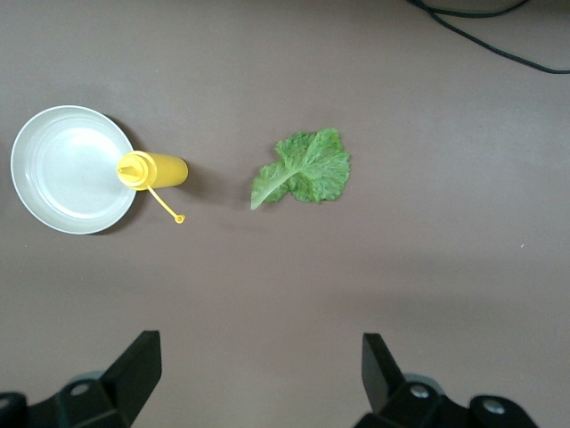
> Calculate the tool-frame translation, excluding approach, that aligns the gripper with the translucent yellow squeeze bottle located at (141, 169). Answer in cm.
Left 15.7cm, then up 8.5cm
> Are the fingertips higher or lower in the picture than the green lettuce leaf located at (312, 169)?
Lower
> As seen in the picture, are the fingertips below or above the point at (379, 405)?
Above
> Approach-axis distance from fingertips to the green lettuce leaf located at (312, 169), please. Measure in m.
0.380m
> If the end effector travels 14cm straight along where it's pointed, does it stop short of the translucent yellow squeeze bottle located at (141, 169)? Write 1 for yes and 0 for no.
1
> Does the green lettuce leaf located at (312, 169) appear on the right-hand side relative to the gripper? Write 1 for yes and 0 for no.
1
